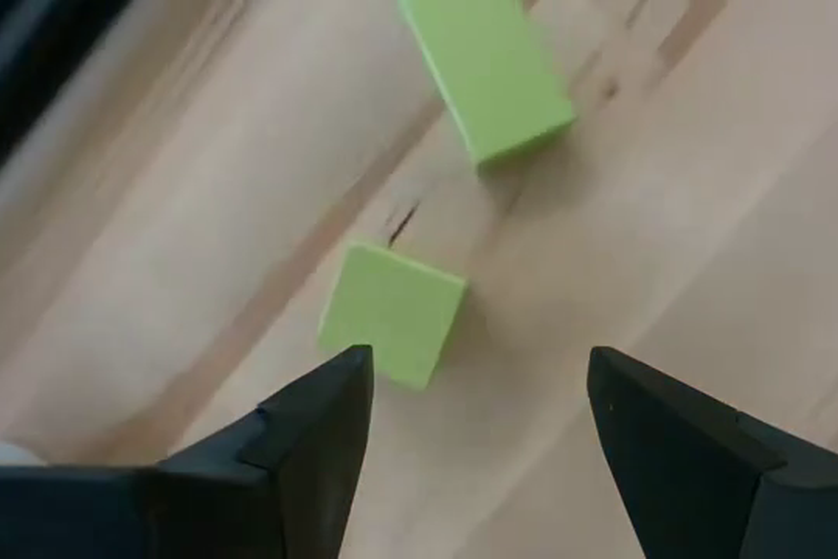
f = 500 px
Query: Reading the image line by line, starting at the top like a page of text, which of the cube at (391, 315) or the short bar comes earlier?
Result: The short bar.
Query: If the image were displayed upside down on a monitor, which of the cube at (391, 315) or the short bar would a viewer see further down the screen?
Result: The short bar.
